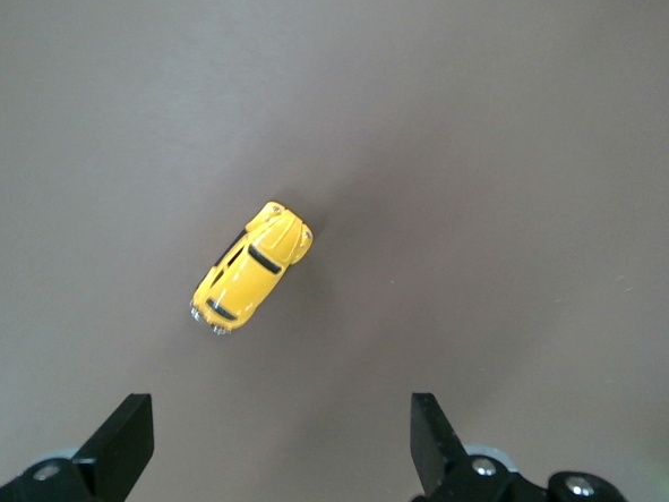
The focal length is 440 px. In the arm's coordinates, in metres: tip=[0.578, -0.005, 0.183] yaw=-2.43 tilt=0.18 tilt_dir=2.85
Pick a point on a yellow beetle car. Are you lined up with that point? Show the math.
Yellow beetle car: at (275, 240)
Spot straight below the gripper: (274, 266)
Gap right in the picture ≈ 0.002 m
Gap up in the picture ≈ 0.019 m
Picture right, in the arm's axes = (cos(yaw), sin(yaw)) = (cos(-2.43), sin(-2.43)) = (-0.757, -0.653)
Picture up, in the arm's axes = (-sin(yaw), cos(yaw)) = (0.653, -0.757)
Move = gap right · picture right + gap up · picture up = 0.002 · (-0.757, -0.653) + 0.019 · (0.653, -0.757) = (0.011, -0.016) m
New position = tip + move = (0.578, -0.005) + (0.011, -0.016) = (0.589, -0.021) m
Distance to move = √(0.011² + (-0.016)²) = 0.019 m
Lined up (within 0.02 m)? 0.019 < 0.02, so yes
